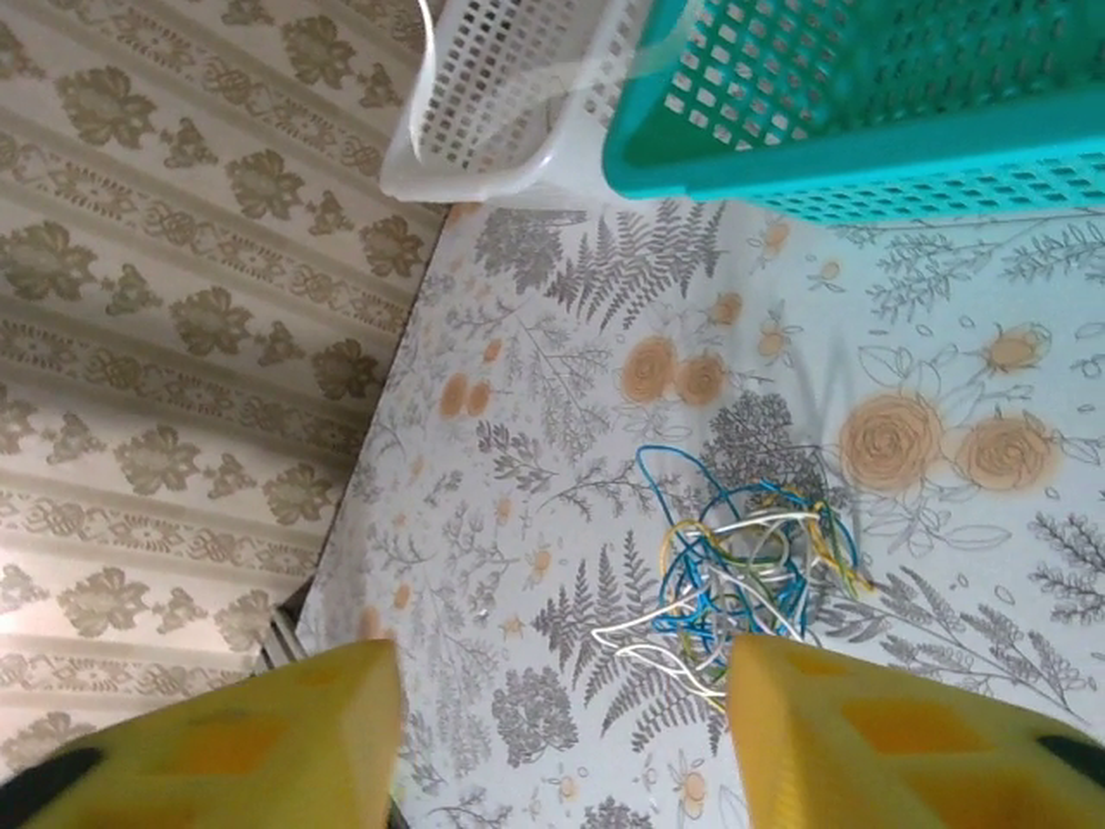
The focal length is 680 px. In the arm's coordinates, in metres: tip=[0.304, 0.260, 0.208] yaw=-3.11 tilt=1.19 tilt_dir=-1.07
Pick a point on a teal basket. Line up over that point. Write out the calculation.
Teal basket: pixel (819, 111)
Spot straight below the gripper: (1041, 740)
Offset right in the image ≈ 0.007 m (measured parallel to the ground, though from here the point appears left of the landing spot)
Offset up in the image ≈ 0.273 m
Image right, in the arm's axes = (cos(yaw), sin(yaw)) = (cos(-3.11), sin(-3.11)) = (-1.000, -0.032)
Image up, in the arm's axes = (-sin(yaw), cos(yaw)) = (0.032, -1.000)
Move = offset right × image right + offset up × image up = 0.007 × (-1.000, -0.032) + 0.273 × (0.032, -1.000) = (0.002, -0.273) m
Goal = tip + move = (0.304, 0.260) + (0.002, -0.273) = (0.306, -0.013) m
Distance to move = √(0.002² + (-0.273)²) = 0.273 m
Lined up before moving (within 0.02 m)? 0.273 ≥ 0.02, so no
